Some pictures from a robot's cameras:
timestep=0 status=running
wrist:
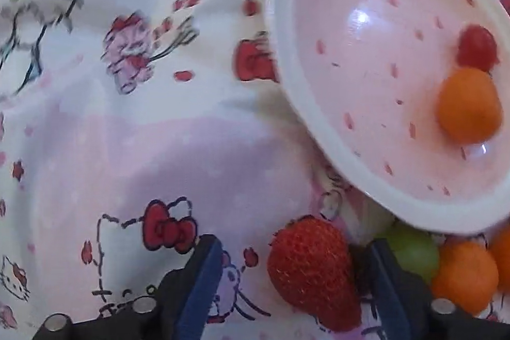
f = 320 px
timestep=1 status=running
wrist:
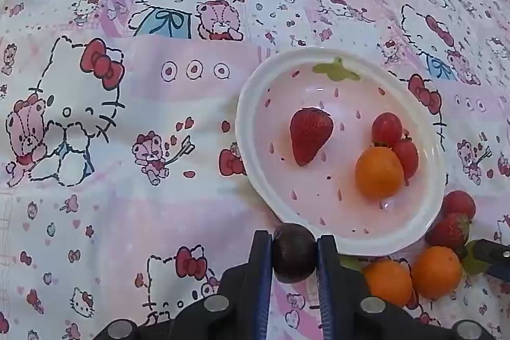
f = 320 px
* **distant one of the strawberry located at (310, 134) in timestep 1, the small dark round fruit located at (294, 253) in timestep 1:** strawberry
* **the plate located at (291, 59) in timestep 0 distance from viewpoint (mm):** 130
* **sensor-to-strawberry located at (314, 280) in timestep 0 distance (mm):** 108
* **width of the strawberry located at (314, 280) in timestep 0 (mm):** 31
